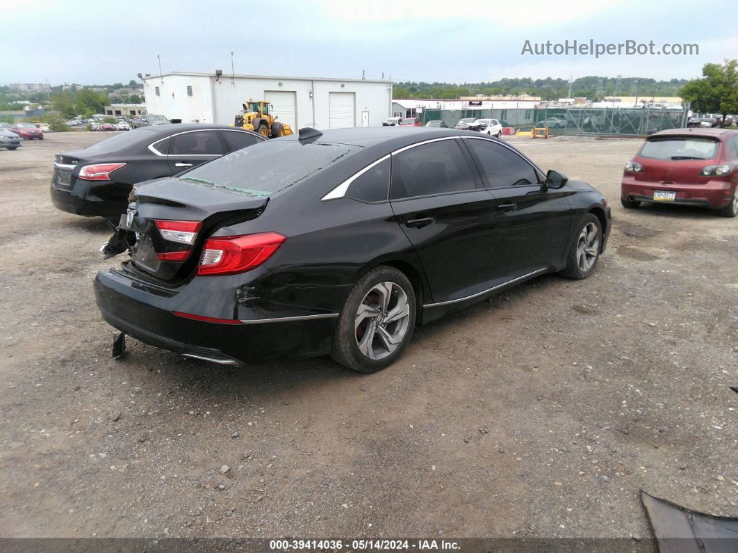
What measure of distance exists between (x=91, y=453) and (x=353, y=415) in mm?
1427

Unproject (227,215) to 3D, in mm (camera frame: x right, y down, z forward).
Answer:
(-799, -342, 3088)

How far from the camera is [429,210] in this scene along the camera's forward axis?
386cm

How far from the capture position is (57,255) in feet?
21.3

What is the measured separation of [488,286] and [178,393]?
2495 mm

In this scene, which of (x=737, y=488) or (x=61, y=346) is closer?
(x=737, y=488)

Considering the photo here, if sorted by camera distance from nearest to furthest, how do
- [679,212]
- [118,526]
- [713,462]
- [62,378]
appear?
[118,526]
[713,462]
[62,378]
[679,212]

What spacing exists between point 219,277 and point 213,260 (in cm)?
11

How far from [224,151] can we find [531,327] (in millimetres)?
5665

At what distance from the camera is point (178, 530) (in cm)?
240

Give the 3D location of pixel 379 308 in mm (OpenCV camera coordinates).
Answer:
(67, 213, 3643)

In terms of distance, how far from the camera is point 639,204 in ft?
33.6

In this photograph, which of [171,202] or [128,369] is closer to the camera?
[171,202]

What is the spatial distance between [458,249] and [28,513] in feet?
9.92

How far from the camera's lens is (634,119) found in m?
39.6

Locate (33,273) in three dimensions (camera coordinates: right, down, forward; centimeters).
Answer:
(-357, -4, 581)

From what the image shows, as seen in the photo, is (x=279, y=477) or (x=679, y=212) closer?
(x=279, y=477)

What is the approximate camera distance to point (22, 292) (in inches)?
205

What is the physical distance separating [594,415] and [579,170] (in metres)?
14.4

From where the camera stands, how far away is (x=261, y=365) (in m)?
3.23

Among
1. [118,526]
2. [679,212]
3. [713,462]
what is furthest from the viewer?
[679,212]

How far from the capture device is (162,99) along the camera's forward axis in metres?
46.7

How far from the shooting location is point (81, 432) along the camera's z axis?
121 inches
